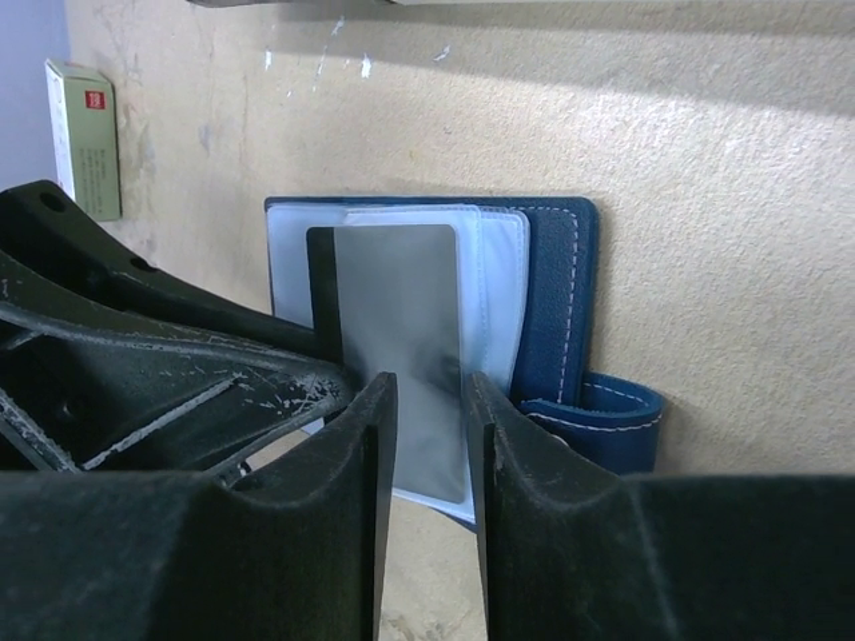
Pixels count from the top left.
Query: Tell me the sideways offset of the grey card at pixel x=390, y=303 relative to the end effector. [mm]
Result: 13 millimeters to the left.
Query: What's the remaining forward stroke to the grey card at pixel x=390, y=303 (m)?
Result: 0.026 meters.
